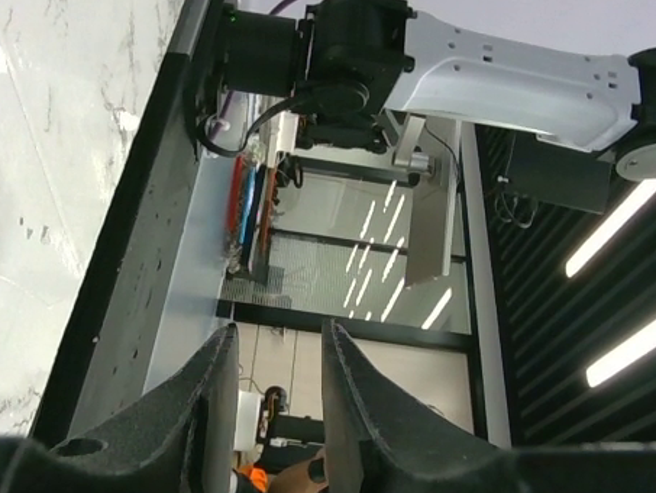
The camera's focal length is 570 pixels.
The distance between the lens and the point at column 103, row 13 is 208 mm.
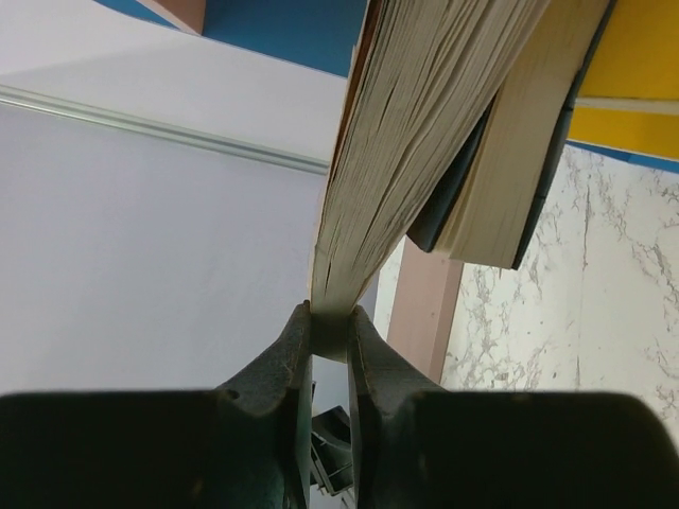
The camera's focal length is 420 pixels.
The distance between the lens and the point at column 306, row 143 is 916 mm.
